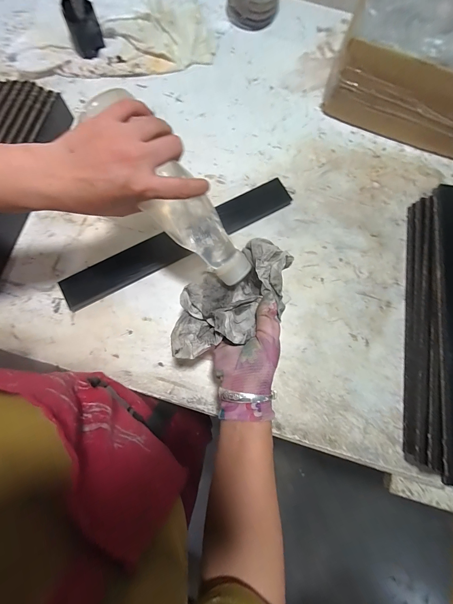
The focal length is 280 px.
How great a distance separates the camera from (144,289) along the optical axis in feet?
1.44

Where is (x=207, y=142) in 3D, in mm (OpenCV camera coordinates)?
(-34, -289, 503)

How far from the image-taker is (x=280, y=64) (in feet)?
1.78

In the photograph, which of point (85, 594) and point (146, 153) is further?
point (146, 153)

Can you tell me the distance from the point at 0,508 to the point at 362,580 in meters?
1.59

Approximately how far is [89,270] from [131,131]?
0.803 ft

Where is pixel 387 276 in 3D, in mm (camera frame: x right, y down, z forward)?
(266, -42, 457)

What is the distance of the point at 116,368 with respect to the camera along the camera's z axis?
40.8cm

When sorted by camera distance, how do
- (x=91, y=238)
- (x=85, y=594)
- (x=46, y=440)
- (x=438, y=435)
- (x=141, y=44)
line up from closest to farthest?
(x=85, y=594) < (x=46, y=440) < (x=438, y=435) < (x=91, y=238) < (x=141, y=44)

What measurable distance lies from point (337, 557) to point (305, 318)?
139.4 centimetres

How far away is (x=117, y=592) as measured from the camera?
0.14 m

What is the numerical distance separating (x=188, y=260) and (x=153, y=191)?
19.4 centimetres

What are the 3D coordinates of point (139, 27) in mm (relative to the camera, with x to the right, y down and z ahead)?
(-164, -517, 524)

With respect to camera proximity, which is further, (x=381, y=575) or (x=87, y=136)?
(x=381, y=575)

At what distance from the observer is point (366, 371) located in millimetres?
419

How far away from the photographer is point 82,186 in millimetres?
242

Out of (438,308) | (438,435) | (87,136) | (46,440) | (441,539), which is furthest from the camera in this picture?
(441,539)

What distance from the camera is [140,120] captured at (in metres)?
0.25

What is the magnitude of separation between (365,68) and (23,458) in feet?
2.02

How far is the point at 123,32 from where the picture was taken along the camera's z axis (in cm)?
52.8

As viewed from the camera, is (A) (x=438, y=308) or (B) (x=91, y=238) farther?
(B) (x=91, y=238)

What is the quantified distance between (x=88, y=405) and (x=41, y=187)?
0.612 feet

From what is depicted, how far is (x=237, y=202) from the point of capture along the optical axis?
1.526 feet
